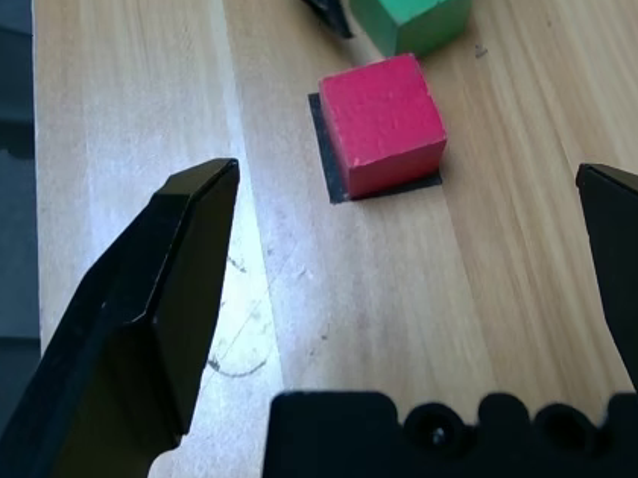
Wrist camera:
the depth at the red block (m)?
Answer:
The depth is 0.233m.
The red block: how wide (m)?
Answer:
0.044m wide.
